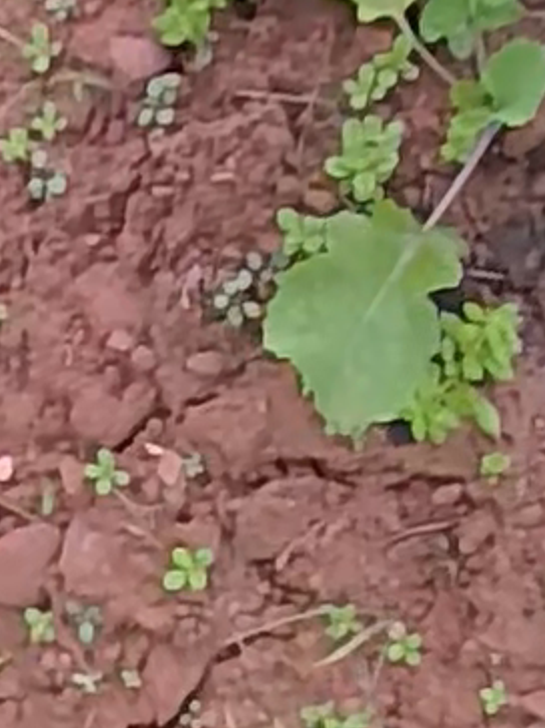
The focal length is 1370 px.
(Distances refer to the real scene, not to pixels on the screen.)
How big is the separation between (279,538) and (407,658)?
0.071 m

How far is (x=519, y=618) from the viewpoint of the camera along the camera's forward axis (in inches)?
20.01

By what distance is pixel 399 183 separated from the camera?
551 mm

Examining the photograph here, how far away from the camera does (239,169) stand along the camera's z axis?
541 millimetres

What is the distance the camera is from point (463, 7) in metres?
0.506

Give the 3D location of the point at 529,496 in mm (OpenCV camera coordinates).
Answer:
(98, 51, 521)

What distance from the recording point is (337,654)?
1.778ft

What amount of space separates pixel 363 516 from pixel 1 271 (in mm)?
211

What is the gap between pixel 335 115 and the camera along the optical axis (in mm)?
552

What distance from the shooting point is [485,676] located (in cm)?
51.5

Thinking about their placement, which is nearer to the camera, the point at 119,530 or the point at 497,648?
the point at 497,648

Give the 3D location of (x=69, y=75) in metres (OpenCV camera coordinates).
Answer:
(-0.088, -0.124, 0.610)

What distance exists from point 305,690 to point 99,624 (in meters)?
0.090

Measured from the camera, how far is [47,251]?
61.6 cm

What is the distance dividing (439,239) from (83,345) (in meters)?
0.164

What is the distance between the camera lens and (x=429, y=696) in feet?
1.725

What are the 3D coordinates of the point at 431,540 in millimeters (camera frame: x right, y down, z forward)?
(64, 71, 550)

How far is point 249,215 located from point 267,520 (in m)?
0.120

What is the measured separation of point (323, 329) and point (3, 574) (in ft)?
0.596
